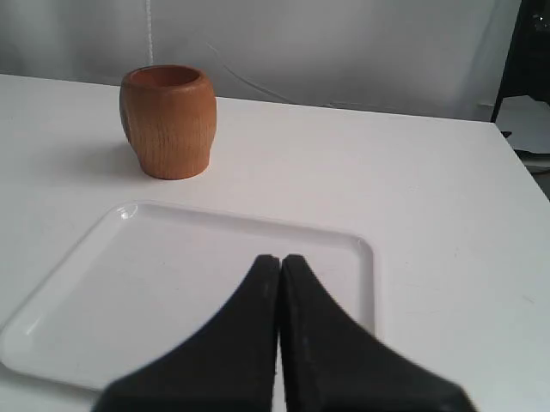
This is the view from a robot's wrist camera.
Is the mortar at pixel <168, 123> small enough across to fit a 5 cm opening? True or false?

False.

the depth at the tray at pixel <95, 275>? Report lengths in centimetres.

Around 36.3 cm.

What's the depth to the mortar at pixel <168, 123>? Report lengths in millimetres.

Around 438 mm.

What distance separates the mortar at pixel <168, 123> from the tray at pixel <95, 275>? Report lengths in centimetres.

Around 16.6 cm.

